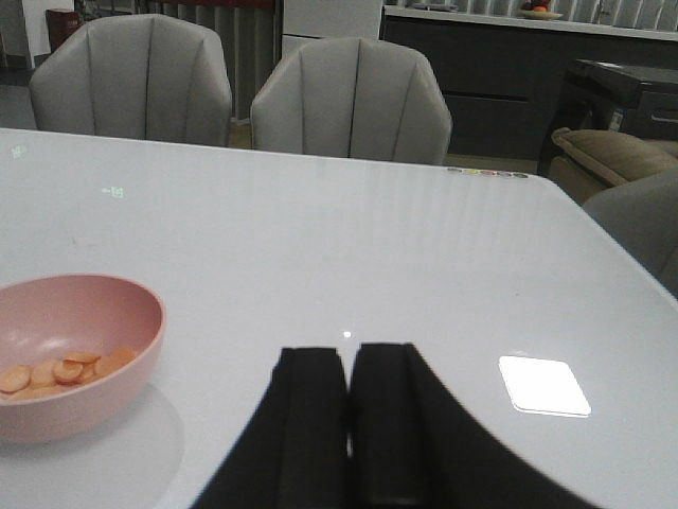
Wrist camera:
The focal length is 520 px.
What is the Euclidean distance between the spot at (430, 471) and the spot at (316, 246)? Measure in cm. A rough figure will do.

51 centimeters

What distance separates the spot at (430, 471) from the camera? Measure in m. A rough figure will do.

0.08 meters

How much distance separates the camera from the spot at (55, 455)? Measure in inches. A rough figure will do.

12 inches

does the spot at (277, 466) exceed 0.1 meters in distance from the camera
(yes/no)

no

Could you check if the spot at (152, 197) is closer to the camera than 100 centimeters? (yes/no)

yes

